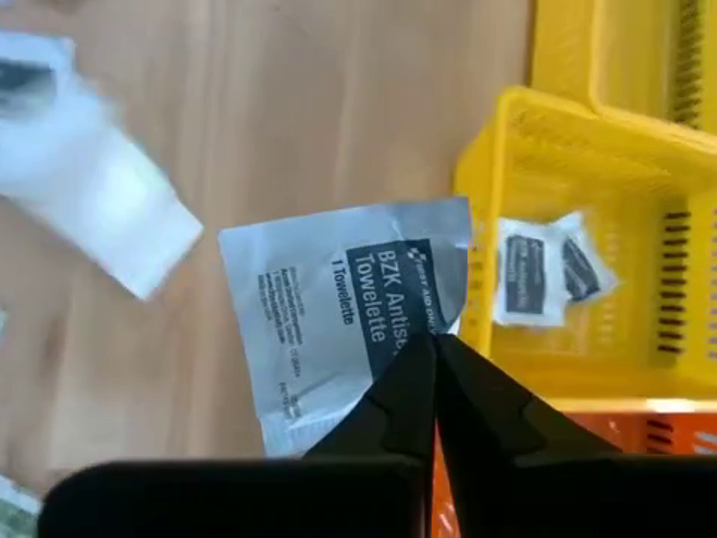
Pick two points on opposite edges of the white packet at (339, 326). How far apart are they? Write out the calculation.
Actual size ≈ 5.0 cm
Opposite edges: (244, 344), (463, 304)
Size in pixels = √((463 − 244)² + (344 − 304)²) = 223 px
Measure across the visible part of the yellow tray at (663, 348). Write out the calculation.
Actual size ≈ 11.2 cm
Opposite edges: (610, 412), (619, 120)
Size in pixels = √((619 − 610)² + (412 − 120)²) = 292 px
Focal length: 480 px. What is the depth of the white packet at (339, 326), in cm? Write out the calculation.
Distance = focal length × actual size / size in pixels = 480 × 5.0 / 223 = 10.8 cm
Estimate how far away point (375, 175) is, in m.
0.21
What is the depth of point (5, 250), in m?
0.16
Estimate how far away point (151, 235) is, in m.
0.18
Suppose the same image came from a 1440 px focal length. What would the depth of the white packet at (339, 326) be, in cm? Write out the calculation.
Distance = focal length × actual size / size in pixels = 1440 × 5.0 / 223 = 32.3 cm
